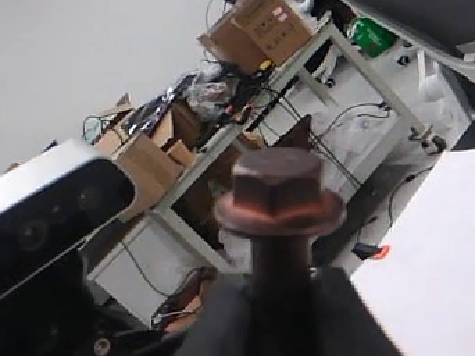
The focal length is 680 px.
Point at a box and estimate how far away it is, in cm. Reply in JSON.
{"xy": [261, 13], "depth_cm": 278.3}
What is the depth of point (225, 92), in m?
2.733
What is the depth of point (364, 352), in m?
0.093
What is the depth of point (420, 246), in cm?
74.3
